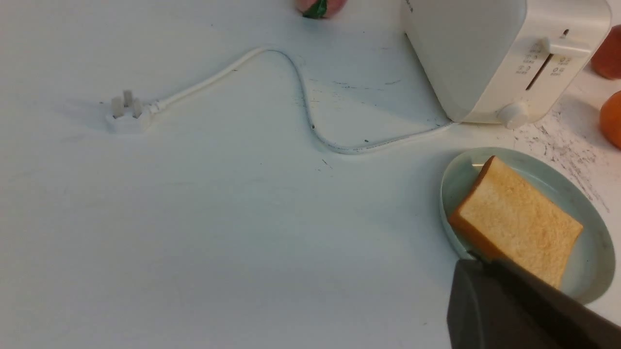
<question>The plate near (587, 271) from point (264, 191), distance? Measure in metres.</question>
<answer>About 0.321 m</answer>
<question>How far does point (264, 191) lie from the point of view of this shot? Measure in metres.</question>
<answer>About 0.399 m</answer>
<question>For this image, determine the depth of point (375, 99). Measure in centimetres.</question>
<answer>About 52.4 cm</answer>
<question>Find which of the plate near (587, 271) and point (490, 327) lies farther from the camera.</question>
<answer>The plate near (587, 271)</answer>
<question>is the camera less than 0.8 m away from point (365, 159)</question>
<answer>Yep</answer>
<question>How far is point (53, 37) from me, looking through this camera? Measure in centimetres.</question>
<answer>About 44.6 cm</answer>
